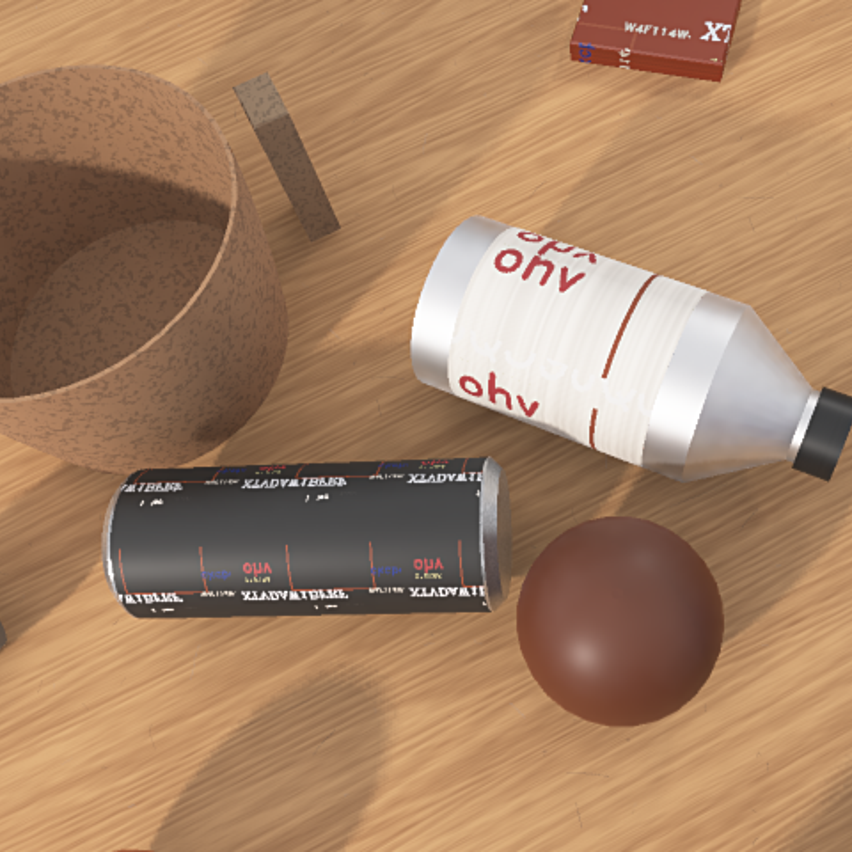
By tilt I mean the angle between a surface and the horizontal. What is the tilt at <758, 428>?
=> About 52 deg.
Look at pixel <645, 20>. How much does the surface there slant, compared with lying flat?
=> About 0 deg.
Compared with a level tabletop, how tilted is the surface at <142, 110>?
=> About 86 deg.
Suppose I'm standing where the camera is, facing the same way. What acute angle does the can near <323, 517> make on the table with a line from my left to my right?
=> About 2 deg.
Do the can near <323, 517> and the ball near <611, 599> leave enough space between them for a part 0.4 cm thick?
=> Yes.
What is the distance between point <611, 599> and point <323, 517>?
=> About 10.0 cm.
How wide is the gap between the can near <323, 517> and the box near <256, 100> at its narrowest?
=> About 11.5 cm.
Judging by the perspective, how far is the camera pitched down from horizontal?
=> About 64 deg.
